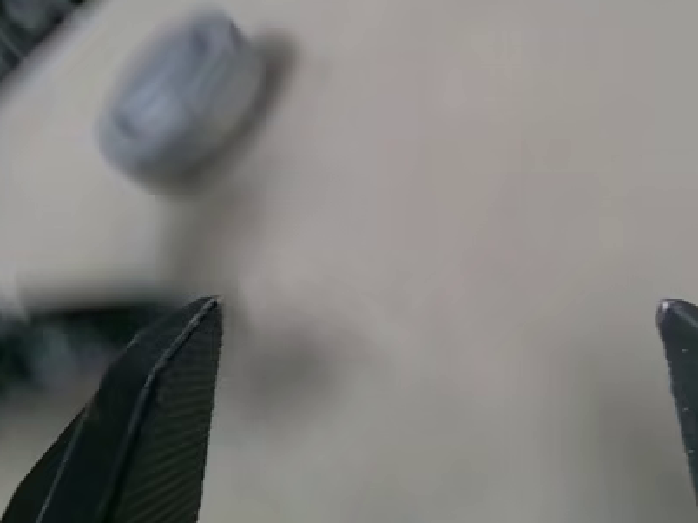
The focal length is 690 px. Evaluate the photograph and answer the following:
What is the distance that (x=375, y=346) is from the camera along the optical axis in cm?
19.5

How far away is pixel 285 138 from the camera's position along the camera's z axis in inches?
11.20

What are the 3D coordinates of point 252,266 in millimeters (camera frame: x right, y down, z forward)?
(-35, 1, 250)

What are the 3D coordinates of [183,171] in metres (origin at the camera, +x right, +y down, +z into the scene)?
(-0.076, -0.042, 0.315)

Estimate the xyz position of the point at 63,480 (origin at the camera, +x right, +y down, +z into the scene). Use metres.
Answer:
(-0.028, 0.021, 0.069)

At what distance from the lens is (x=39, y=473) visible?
70 mm

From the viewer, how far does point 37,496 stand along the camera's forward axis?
0.224 feet

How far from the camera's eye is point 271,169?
0.278m

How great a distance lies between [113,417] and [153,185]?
26.5 cm

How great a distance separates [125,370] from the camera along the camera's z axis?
0.081 meters

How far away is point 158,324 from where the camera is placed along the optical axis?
93mm

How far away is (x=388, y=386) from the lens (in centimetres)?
18.5

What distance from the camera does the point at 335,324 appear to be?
209mm
